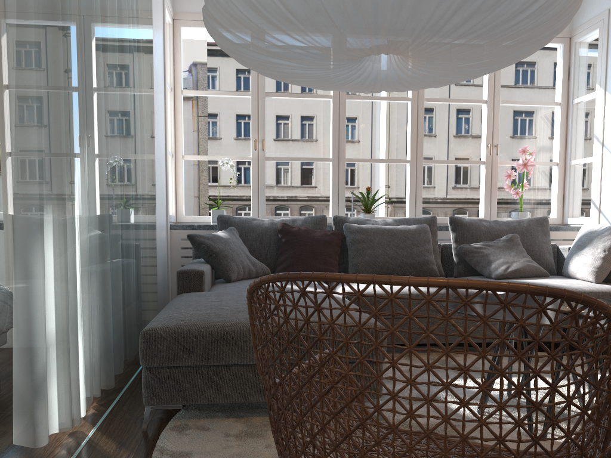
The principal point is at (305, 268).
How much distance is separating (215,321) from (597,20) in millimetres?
4180

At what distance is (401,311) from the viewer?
3.12m

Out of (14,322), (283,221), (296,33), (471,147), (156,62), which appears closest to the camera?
(14,322)

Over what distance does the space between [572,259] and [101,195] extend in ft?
10.2

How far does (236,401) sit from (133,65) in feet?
6.18

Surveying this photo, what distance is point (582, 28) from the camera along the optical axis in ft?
14.8

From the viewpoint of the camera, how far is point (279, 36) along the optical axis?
1898 mm

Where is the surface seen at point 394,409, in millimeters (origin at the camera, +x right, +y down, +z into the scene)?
(147, 234, 871)

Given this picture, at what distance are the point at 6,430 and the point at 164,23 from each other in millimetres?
3341

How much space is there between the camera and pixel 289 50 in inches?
78.5

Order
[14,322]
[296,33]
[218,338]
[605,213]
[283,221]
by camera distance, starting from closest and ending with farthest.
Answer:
[14,322], [296,33], [218,338], [283,221], [605,213]

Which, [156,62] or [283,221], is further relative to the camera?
[283,221]

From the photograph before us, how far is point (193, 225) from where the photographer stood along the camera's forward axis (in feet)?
13.6

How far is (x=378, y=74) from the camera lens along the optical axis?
2.33m

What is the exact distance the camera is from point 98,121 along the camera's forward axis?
83.9 inches

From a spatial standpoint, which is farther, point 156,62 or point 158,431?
point 156,62

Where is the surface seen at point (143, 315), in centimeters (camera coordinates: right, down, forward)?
(-93, 27, 304)

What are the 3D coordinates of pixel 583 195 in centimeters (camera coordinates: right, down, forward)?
(2375, -626, 4502)

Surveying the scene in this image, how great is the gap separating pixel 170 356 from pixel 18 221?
815 mm

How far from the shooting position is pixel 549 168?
48848mm

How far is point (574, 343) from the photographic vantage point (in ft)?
2.57

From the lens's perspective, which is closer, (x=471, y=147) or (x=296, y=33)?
(x=296, y=33)

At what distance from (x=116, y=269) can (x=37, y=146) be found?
97 cm
